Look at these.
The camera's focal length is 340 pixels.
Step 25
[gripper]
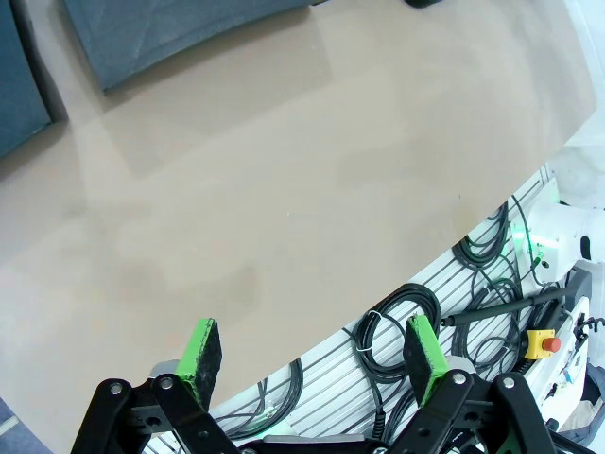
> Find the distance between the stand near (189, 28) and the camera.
8.4 in
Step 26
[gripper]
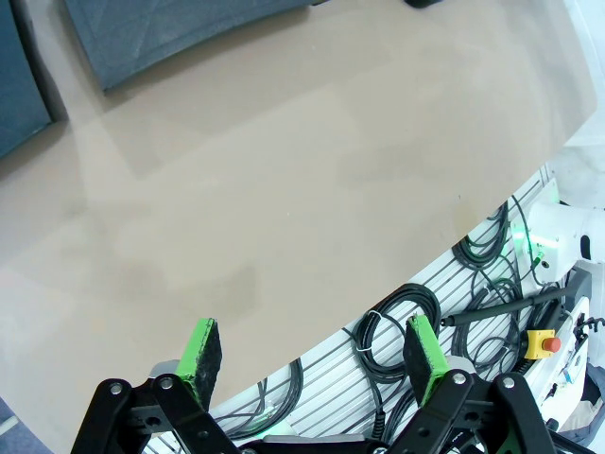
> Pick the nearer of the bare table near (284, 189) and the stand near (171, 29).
The stand
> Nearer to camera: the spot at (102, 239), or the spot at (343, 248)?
The spot at (102, 239)
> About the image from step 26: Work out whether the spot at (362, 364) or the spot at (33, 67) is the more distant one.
The spot at (362, 364)
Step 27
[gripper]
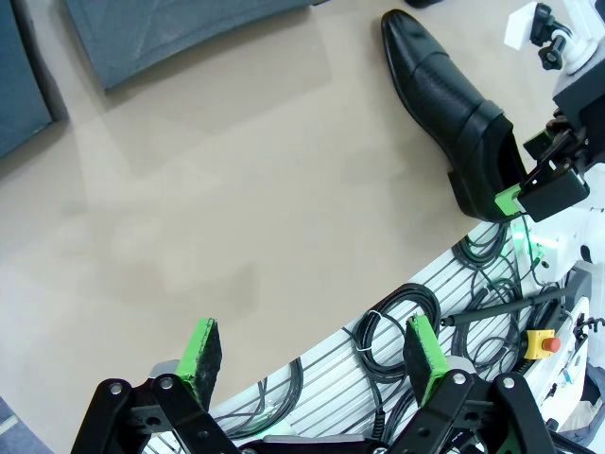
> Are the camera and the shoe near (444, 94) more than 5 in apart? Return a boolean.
True
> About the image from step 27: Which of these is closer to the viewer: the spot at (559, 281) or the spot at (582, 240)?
The spot at (582, 240)
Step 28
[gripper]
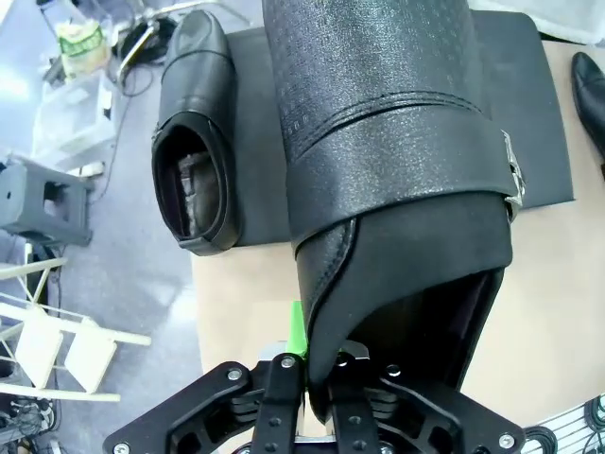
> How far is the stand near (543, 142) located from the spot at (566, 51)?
11.4 in
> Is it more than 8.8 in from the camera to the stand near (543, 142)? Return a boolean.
True
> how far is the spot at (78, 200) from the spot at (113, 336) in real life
27.3 in
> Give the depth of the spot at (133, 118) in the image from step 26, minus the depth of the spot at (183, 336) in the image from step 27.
-1.6 in
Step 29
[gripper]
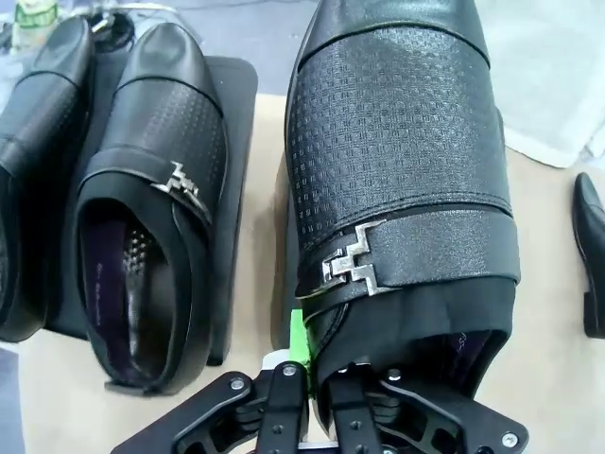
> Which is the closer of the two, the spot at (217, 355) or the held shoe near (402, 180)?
The held shoe near (402, 180)
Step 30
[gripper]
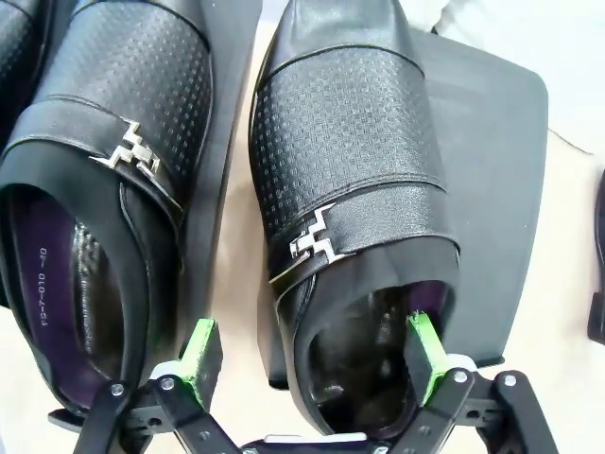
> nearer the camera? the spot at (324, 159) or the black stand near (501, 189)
The spot at (324, 159)
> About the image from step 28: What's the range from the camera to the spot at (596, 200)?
14.8 in
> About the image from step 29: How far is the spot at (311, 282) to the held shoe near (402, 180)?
1.6 in
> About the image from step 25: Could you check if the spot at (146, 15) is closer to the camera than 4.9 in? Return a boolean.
False
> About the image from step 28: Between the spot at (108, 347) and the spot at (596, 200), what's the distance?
62.4 in
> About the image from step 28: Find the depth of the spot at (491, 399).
14.3 in
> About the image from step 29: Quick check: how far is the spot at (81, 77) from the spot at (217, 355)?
9.7 in
